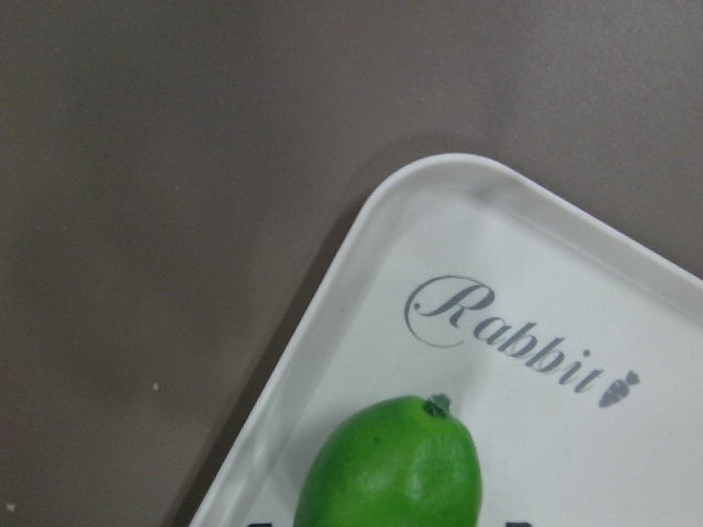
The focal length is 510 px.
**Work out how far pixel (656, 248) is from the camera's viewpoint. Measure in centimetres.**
It's about 18.5 centimetres away.

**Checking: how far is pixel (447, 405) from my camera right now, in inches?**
It's about 6.9 inches away.

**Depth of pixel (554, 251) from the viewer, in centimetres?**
Roughly 18.0 centimetres.

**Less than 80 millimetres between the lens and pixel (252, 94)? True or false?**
False.

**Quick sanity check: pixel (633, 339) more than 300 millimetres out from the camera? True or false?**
False.

